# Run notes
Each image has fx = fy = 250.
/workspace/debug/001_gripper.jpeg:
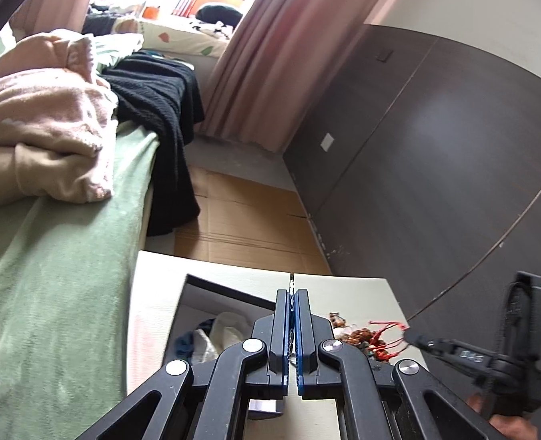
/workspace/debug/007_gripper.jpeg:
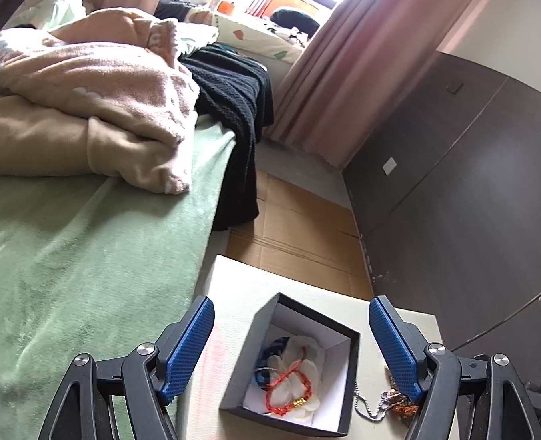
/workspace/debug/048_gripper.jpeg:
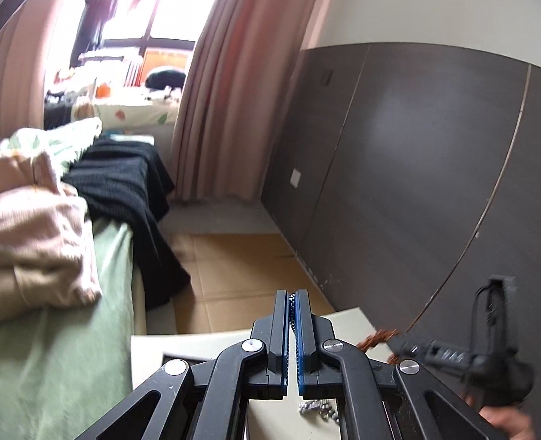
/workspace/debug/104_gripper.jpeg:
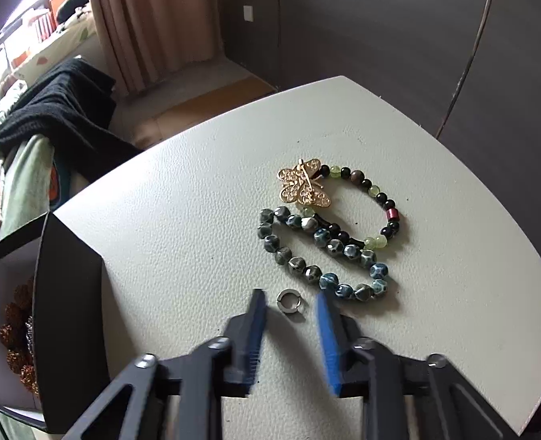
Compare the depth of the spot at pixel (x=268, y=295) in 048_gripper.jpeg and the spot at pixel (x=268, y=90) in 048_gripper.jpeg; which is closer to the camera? It looks like the spot at pixel (x=268, y=295) in 048_gripper.jpeg is nearer.
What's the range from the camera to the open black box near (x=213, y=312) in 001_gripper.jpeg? I'd say 25.2cm.
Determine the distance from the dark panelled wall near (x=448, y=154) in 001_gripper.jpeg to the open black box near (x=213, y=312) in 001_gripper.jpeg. It comes to 84.7cm.
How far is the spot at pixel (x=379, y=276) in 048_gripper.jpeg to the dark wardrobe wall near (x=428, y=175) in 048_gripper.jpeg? 41.0cm
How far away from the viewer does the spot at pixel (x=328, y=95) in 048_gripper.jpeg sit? I'd say 114.7cm.
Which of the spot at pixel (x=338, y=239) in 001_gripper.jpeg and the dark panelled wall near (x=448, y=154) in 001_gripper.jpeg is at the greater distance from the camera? I'd go with the spot at pixel (x=338, y=239) in 001_gripper.jpeg.
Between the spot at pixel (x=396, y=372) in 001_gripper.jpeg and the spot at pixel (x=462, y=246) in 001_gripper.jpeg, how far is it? Roughly 74.7cm in a straight line.
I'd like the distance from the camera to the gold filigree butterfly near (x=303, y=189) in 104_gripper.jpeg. 15.1cm from the camera.
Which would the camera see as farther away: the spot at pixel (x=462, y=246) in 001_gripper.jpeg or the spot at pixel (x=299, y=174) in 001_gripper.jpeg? The spot at pixel (x=299, y=174) in 001_gripper.jpeg sits farther back.
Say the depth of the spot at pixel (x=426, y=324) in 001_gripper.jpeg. 62.3cm from the camera.
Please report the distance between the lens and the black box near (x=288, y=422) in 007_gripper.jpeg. 13.8cm, roughly.
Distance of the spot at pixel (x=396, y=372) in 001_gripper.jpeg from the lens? 5.7cm or so.
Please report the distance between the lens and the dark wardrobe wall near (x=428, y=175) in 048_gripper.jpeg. I'd say 66.0cm.
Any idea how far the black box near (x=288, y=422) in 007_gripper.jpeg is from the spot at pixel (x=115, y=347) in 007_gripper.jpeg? Close to 16.1cm.
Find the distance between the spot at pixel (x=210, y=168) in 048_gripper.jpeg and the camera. The camera is 156.9cm from the spot at pixel (x=210, y=168) in 048_gripper.jpeg.
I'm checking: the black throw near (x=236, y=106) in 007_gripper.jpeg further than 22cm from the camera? yes
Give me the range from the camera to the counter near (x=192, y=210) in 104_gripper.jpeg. Roughly 16.0cm from the viewpoint.
